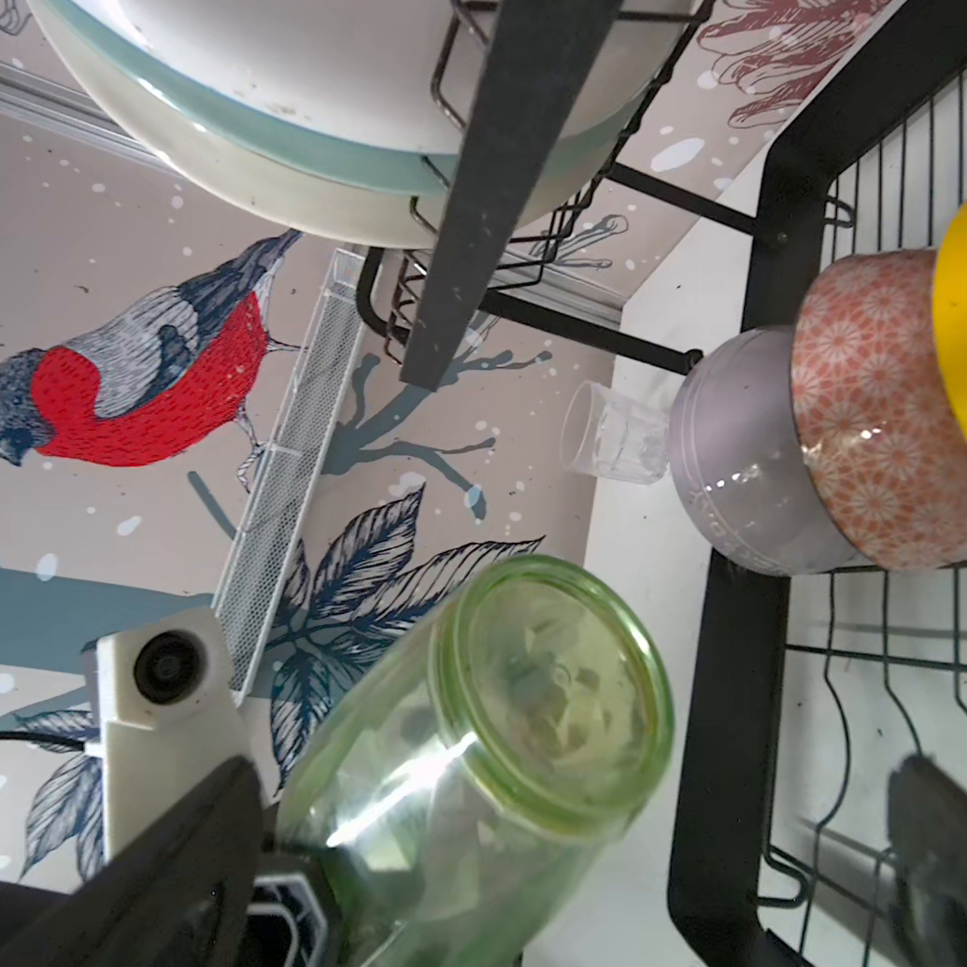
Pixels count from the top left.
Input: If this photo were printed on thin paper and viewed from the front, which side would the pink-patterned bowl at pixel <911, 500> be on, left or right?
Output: right
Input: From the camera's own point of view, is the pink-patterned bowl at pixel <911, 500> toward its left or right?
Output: right
